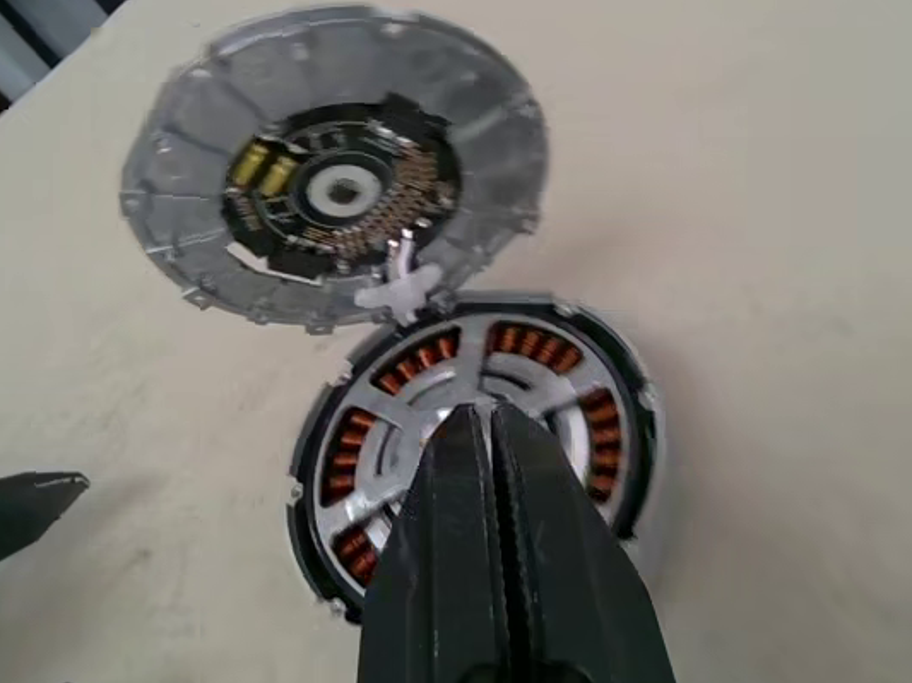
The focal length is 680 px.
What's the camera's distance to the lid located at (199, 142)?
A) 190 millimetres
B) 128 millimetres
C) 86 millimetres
B
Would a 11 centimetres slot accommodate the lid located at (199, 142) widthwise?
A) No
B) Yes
B
